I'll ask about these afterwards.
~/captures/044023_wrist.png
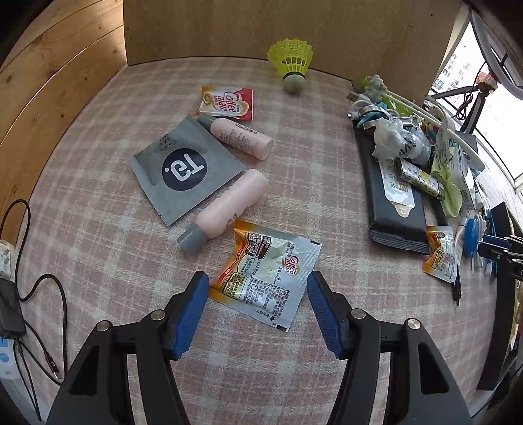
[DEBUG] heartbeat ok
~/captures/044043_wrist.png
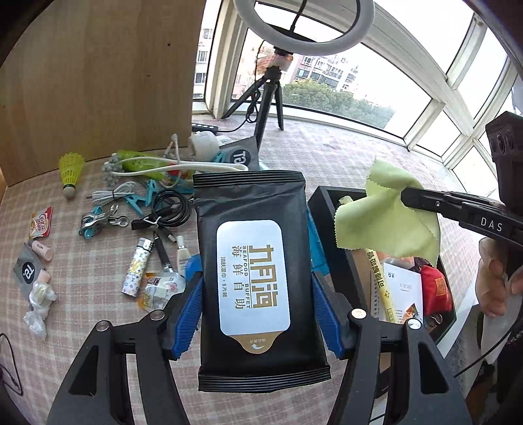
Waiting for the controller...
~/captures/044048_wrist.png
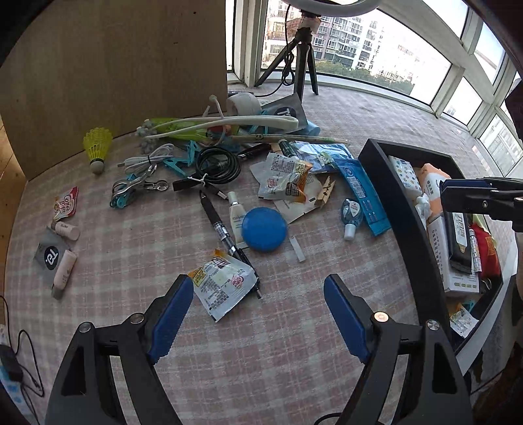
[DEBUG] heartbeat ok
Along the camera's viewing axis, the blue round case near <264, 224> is 21 cm out.
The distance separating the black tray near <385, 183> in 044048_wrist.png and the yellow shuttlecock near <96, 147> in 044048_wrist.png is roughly 46 cm.
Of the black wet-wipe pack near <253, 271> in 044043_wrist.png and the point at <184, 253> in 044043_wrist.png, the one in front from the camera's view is the black wet-wipe pack near <253, 271> in 044043_wrist.png.
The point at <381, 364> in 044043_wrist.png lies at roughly 22 cm from the camera.
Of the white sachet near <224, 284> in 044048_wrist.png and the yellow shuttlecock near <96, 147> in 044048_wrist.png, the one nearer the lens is the white sachet.
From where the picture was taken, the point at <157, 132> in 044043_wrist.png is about 31 cm away.
